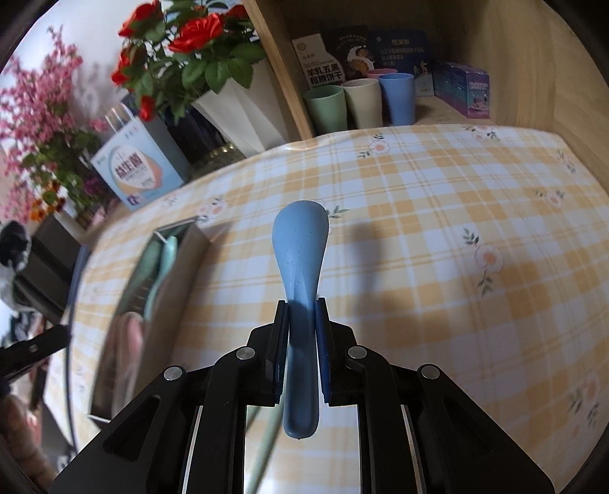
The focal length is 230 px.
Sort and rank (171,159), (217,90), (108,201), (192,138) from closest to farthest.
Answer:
(217,90)
(171,159)
(192,138)
(108,201)

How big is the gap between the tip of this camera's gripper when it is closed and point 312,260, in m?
0.033

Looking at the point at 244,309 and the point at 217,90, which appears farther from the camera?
the point at 217,90

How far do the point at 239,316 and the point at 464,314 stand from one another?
19.1 centimetres

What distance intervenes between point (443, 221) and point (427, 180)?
0.070 m

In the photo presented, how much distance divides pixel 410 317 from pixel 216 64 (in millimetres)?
360

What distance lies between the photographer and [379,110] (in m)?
0.358

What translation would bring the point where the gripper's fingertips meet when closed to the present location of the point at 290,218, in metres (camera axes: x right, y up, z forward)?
(-0.007, 0.057, 0.012)

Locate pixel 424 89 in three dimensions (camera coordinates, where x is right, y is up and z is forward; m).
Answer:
(0.336, 0.442, 0.454)

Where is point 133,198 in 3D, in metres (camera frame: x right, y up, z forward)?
(-0.517, 0.168, 0.579)

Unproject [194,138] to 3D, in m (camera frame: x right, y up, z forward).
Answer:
(-0.305, 0.328, 0.571)

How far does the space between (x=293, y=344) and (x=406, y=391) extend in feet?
0.191

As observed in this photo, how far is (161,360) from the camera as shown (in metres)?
0.185

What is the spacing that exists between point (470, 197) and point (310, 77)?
43.7 cm

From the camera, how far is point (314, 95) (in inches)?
13.91

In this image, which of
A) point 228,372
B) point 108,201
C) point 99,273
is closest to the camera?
point 228,372

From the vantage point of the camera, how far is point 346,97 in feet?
1.127

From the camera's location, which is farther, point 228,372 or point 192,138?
point 192,138

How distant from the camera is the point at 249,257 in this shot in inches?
9.91

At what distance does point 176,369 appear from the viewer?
0.064 m

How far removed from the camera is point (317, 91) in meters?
0.353

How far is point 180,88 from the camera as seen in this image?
0.269 metres

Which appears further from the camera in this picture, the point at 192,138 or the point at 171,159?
the point at 192,138

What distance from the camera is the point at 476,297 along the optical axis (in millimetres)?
143

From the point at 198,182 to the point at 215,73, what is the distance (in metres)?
0.256

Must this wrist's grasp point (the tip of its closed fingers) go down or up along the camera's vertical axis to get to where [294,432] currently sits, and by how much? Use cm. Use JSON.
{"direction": "down", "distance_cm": 4.0}

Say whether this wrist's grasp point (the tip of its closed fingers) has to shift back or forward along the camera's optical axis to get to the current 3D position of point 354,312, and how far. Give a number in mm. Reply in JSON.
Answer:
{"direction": "forward", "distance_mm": 46}
